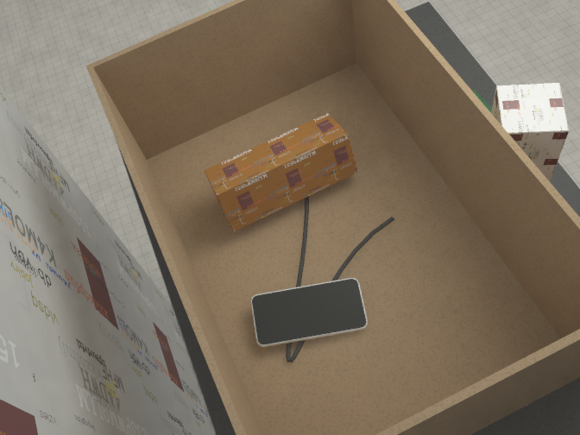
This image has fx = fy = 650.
the phone @ column 308, row 312 depth value = 0.867 m
the box @ column 282, row 171 depth value = 0.909 m
the point at column 274, row 387 camera depth = 0.841 m
depth of the point at column 171, row 339 = 1.465 m
the point at column 382, row 185 depth estimate = 0.969 m
point-to-point distance the box @ column 282, row 171–the point at column 5, row 381 = 0.467 m
camera depth of the point at column 5, row 381 = 0.563 m
